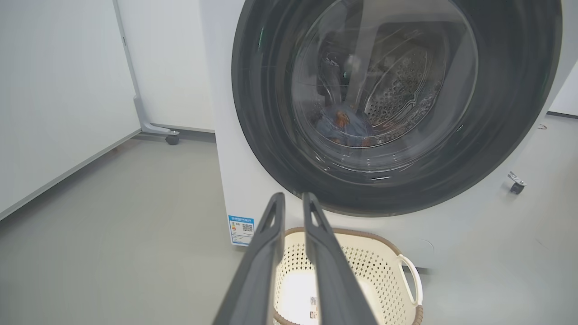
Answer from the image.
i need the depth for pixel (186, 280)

47.9 centimeters or so.

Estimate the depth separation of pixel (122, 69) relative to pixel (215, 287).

Pixel (122, 69) is 42.7 centimeters farther back.

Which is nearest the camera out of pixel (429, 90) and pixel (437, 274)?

Pixel (429, 90) is in front.

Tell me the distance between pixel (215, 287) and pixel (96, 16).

About 100.9 centimeters, straight-line.

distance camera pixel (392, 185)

43.0 centimeters or so.

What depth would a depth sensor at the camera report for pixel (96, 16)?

Roughly 73.6 centimeters from the viewpoint.

